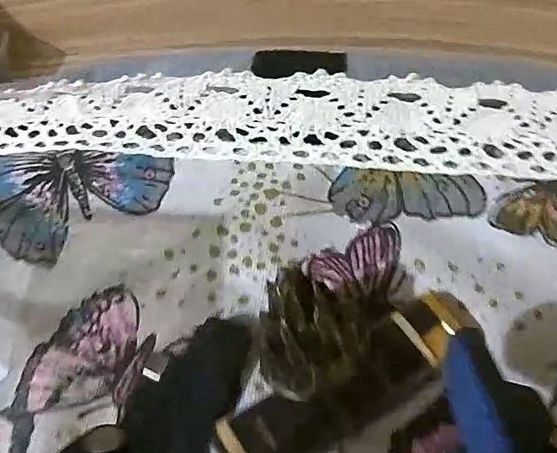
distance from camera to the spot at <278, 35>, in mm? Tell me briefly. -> Estimated at 253 mm.
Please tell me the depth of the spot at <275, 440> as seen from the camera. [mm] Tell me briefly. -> Maybe 130 mm.
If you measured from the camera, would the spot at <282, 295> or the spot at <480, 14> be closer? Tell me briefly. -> The spot at <282, 295>, I think.
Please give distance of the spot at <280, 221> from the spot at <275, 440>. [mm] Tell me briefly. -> It comes to 74 mm.
